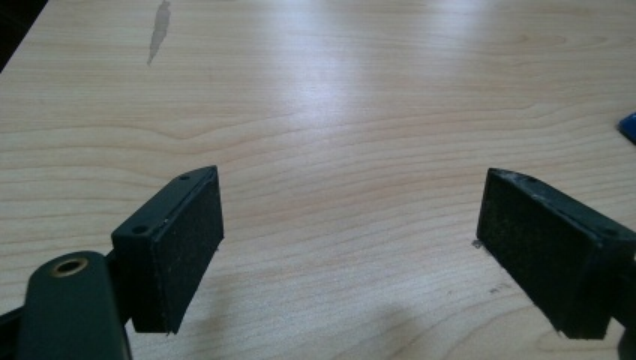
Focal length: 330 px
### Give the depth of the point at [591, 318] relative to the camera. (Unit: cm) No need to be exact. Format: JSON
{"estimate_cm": 7}

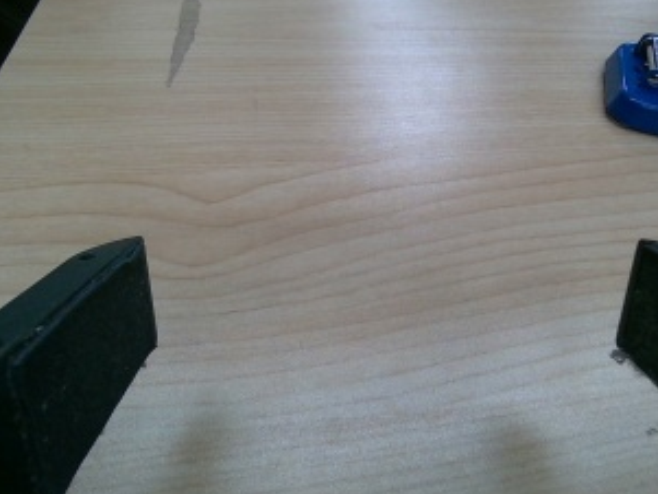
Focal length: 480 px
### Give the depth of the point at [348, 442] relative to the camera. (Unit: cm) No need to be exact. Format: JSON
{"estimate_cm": 11}

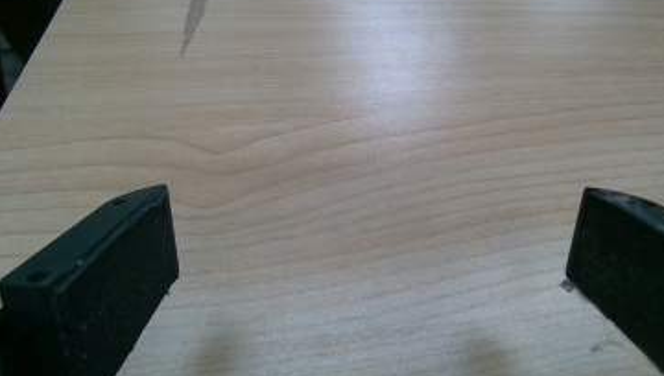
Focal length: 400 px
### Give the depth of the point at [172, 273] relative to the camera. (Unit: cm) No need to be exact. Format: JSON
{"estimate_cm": 9}

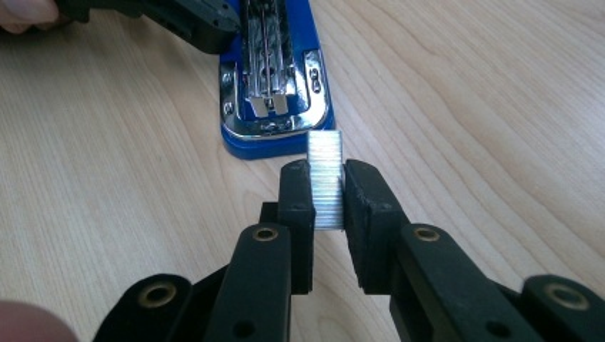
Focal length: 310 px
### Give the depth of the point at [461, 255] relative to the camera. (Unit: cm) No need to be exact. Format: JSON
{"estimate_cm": 6}

